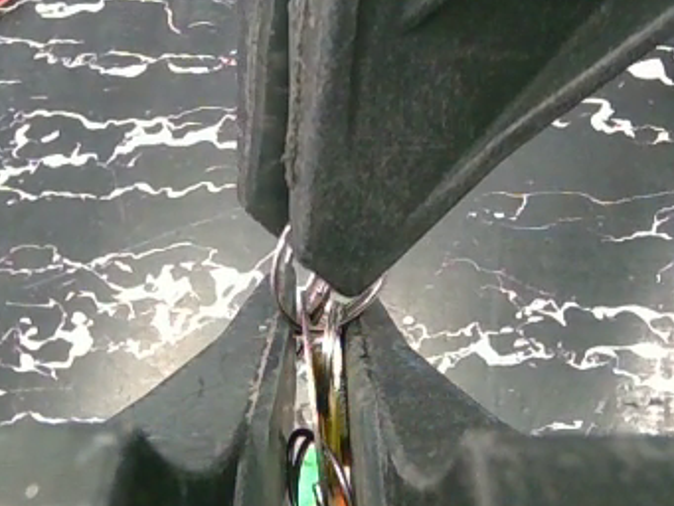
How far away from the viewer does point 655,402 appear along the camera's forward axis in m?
0.345

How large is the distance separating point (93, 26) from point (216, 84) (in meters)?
0.110

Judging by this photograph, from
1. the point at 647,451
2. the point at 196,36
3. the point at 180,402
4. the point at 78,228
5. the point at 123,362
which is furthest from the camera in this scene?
the point at 196,36

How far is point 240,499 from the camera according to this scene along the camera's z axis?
0.069 metres

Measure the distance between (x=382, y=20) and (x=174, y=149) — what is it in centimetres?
38.2

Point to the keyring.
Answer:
[311, 295]

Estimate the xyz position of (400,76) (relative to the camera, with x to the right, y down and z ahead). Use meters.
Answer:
(0.007, -0.021, 0.090)

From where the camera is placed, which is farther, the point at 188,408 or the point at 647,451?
the point at 188,408

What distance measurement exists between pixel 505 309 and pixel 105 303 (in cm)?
20.7

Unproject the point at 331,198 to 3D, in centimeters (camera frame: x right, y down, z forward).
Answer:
(-0.1, -0.7, 9.3)

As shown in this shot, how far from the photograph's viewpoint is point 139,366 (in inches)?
15.47

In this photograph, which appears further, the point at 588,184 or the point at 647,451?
the point at 588,184

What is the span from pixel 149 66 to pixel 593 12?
0.426m

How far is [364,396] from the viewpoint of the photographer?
0.091m

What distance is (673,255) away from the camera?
0.374m

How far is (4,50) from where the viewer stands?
515mm

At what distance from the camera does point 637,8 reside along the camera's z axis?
0.097 m

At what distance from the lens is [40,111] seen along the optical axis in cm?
48.4
